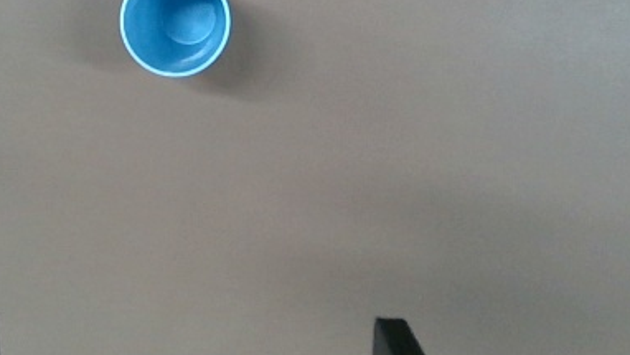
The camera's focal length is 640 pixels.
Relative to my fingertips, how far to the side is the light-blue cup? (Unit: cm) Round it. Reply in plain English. Close to 4 cm left.
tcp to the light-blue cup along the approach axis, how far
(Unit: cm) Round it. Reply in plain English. The light-blue cup: 41 cm.
